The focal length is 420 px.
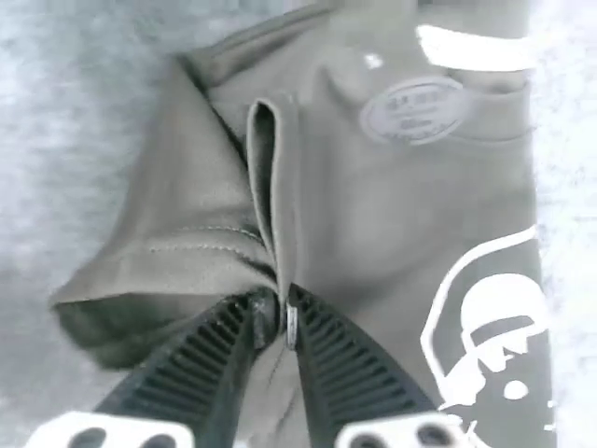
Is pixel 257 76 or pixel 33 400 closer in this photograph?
pixel 257 76

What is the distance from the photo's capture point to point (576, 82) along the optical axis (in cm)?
18.9

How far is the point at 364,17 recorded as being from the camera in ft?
0.499

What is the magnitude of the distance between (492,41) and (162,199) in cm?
14.0

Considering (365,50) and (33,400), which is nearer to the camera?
(365,50)

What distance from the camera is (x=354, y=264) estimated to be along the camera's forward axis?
0.171 m

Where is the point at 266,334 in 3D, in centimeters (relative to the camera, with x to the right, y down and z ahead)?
(-0.8, 3.4, 12.7)

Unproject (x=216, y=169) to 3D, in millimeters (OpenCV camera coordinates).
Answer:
(-27, -18, 150)

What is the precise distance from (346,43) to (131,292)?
11.9cm

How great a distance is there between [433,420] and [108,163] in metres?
0.149

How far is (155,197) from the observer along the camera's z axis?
0.155 m

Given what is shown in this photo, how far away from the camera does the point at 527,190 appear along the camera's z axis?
18.6 centimetres

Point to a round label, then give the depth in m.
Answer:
(410, 109), 0.163 m

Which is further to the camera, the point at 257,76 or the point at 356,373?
the point at 257,76

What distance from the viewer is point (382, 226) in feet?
0.558

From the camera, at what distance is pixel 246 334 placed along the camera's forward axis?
112 mm

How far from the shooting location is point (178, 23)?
6.30 inches

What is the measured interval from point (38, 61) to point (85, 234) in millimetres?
68
